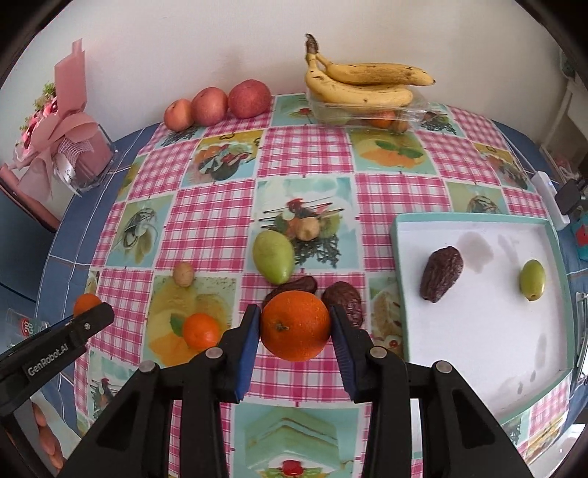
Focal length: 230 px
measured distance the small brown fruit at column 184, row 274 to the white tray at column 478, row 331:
0.316 meters
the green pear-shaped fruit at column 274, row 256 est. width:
0.038 meters
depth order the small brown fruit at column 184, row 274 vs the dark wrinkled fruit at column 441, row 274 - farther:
The small brown fruit
